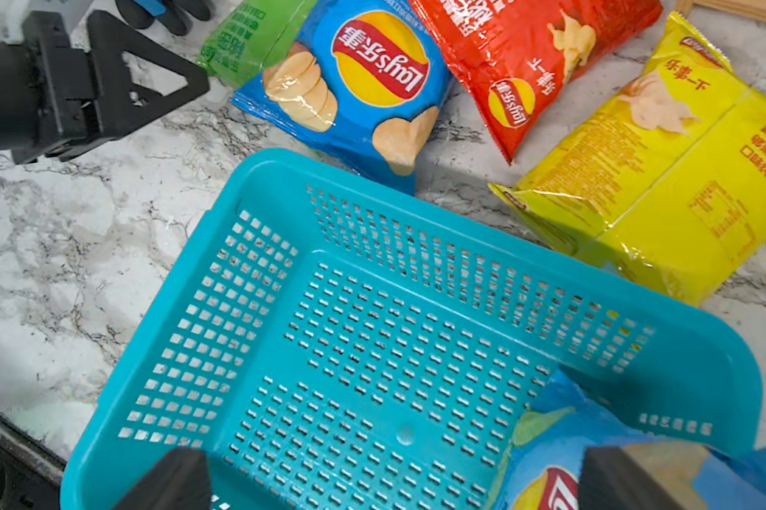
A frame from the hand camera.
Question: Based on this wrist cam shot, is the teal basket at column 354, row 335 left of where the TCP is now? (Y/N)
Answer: Y

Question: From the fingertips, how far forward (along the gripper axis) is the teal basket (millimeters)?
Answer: about 257 mm

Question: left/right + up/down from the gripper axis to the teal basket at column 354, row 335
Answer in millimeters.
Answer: 23 mm to the left, 190 mm down

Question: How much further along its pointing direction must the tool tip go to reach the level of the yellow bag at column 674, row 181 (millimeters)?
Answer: about 249 mm

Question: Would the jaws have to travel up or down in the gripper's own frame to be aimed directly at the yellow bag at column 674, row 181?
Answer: down

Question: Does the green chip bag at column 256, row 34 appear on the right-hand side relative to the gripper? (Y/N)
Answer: N

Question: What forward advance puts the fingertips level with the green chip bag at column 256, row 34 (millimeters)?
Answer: about 419 mm

